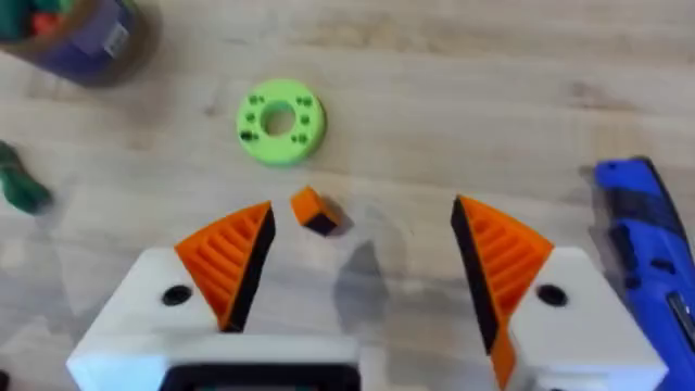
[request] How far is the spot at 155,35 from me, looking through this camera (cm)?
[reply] That's 46.4 centimeters.
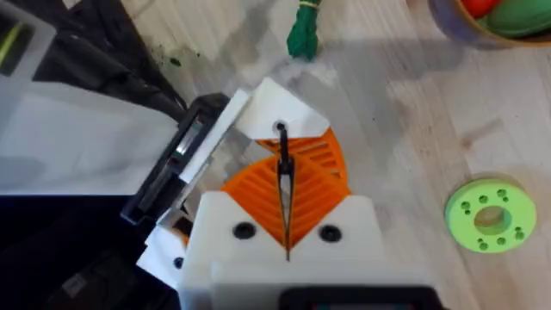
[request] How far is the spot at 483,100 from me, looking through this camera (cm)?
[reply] That's 33.8 centimeters.
